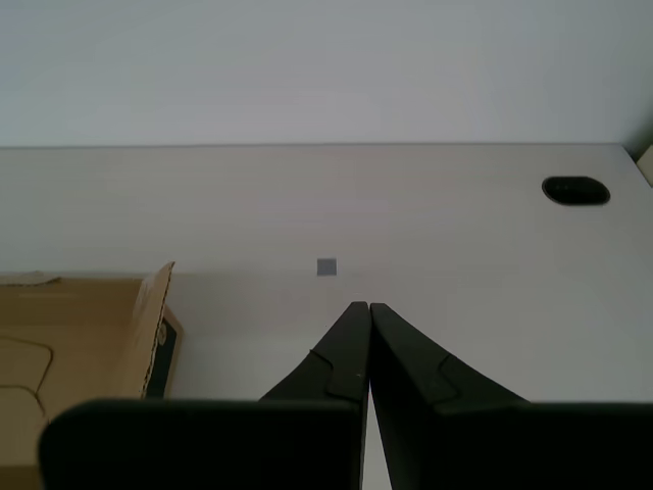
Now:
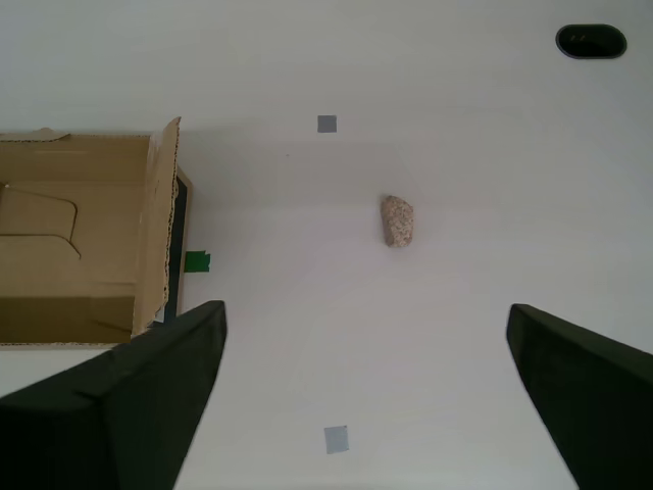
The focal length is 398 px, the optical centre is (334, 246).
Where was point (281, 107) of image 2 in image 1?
[281, 251]
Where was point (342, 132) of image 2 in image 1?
[341, 273]
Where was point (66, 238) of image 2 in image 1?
[32, 390]
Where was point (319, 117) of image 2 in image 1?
[319, 261]
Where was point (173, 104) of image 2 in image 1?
[173, 248]
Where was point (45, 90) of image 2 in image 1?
[49, 234]
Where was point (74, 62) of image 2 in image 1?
[84, 209]
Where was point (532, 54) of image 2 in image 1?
[525, 201]
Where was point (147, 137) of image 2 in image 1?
[139, 280]
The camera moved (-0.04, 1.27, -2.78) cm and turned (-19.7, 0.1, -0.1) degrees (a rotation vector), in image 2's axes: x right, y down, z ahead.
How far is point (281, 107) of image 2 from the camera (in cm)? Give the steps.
Match in image 1: (281, 251)
Lens distortion: small
Corrected for the turn = (281, 251) rotated by (19.7, -0.1, 0.1) degrees = (277, 109)
Shift in x = 277 − 281 = -4 px, too small to triangulate
Depth ≈ 46.8 cm
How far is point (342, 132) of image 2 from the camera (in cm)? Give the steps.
Match in image 1: (341, 273)
Lens distortion: small
Corrected for the turn = (341, 273) rotated by (19.7, -0.1, 0.1) degrees = (341, 133)
Shift in x = 341 − 342 = -1 px, too small to triangulate
Depth ≈ 45.8 cm
